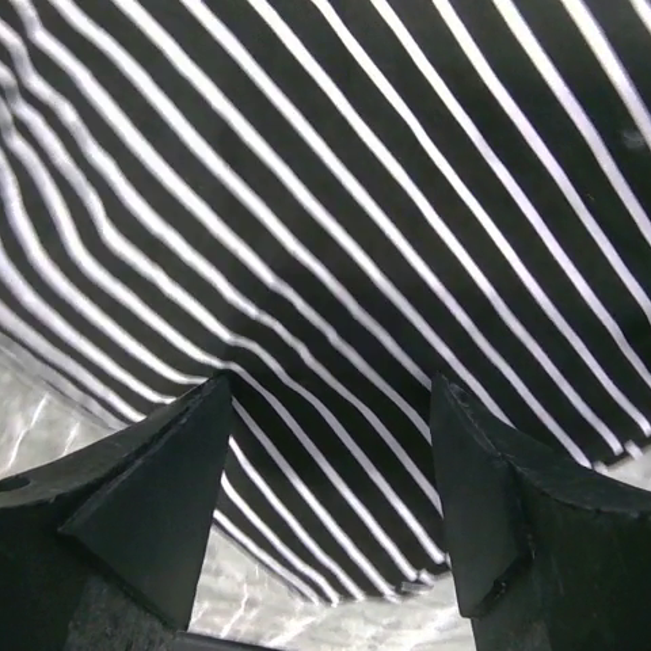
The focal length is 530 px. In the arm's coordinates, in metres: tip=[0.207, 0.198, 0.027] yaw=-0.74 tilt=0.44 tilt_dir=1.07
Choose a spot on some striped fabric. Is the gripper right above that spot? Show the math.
Striped fabric: pixel (331, 202)
Where the gripper would land: (337, 354)
Offset right in the image ≈ -0.001 m
Offset up in the image ≈ 0.048 m
Image right, in the arm's axes = (cos(yaw), sin(yaw)) = (cos(-0.74), sin(-0.74)) = (0.738, -0.674)
Image up, in the arm's axes = (-sin(yaw), cos(yaw)) = (0.674, 0.738)
Move = offset right × image right + offset up × image up = -0.001 × (0.738, -0.674) + 0.048 × (0.674, 0.738) = (0.032, 0.036) m
Target = tip + move = (0.207, 0.198) + (0.032, 0.036) = (0.239, 0.234) m
Distance to move = √(0.032² + 0.036²) = 0.048 m
Lined up (within 0.02 m)? 0.048 ≥ 0.02, so no
